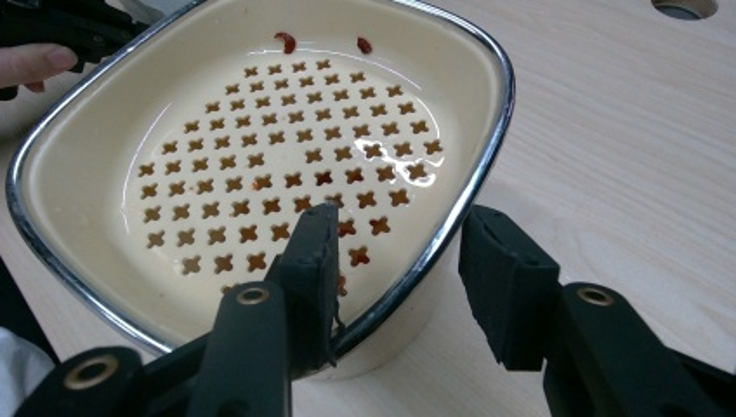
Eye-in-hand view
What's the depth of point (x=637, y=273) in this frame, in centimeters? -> 21.2 cm
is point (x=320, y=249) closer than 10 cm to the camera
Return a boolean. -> True
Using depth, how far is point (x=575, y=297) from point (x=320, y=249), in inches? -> 1.9 in
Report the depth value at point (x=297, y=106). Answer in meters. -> 0.156 m
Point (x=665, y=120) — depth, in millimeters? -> 265 mm
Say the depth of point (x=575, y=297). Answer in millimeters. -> 67 mm
